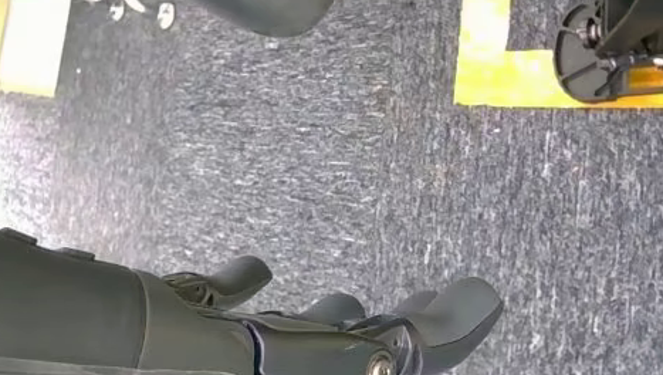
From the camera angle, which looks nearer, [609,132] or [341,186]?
[609,132]

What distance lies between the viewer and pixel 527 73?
27.75 inches

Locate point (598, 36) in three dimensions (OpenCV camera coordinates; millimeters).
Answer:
(247, -140, 576)

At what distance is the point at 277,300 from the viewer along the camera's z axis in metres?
0.951

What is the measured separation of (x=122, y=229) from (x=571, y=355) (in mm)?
862

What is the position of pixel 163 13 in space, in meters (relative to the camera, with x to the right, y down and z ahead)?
(-0.313, -0.326, 1.166)

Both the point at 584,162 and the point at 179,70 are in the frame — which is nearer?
the point at 584,162

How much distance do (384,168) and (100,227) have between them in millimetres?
704

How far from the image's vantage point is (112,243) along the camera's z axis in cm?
124.6

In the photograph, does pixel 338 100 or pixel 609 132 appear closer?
pixel 609 132

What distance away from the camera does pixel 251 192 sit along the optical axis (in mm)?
995

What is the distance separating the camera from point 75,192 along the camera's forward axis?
4.449 ft

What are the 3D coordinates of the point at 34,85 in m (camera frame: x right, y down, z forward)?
(-0.694, -0.238, 1.470)

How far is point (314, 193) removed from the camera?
0.909 metres

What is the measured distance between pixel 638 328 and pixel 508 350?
14.0cm

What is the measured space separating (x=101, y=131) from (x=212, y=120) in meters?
0.360

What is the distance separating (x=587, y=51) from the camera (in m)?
0.636

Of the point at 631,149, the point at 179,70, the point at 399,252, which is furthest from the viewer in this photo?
the point at 179,70

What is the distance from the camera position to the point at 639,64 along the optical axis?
0.597m

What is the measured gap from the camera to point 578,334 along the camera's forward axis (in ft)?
2.176

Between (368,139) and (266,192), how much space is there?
0.678 feet

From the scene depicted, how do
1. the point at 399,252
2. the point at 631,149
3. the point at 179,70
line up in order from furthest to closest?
the point at 179,70, the point at 399,252, the point at 631,149

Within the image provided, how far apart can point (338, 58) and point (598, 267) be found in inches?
17.26
